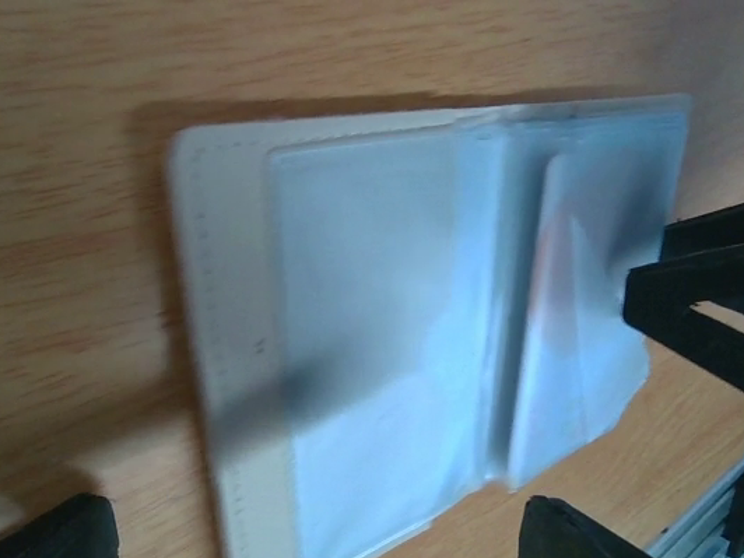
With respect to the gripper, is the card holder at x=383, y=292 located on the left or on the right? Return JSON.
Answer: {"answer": "right"}
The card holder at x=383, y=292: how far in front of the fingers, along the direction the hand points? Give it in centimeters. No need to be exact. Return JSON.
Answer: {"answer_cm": 3}
